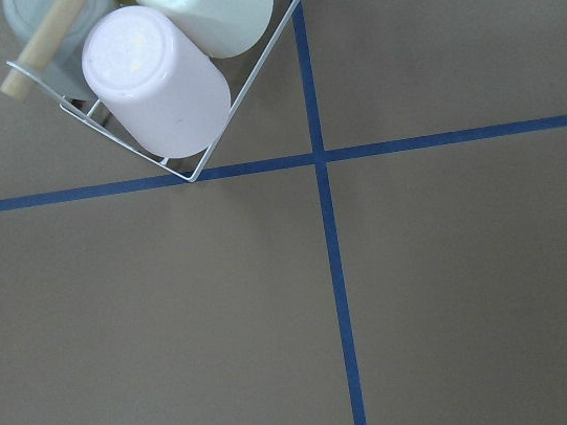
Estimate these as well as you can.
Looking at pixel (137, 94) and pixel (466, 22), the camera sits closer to pixel (137, 94).
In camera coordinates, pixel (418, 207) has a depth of 413 millimeters.
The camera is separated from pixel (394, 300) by 408 millimeters.
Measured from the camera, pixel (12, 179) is 421 millimeters away.
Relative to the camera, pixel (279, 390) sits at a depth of 404 millimeters.
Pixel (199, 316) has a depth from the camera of 410 millimeters.
